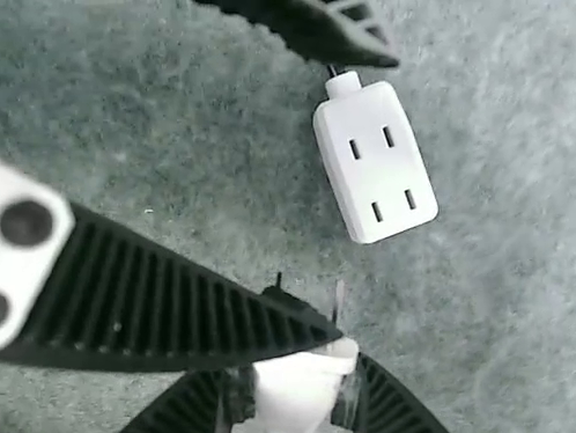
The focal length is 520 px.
**narrower than 0.01 metres, the outlet?**
No

**Find the depth of the white two-prong plug.**
0.122 metres

**Please tell me how long the outlet is.**
0.061 metres

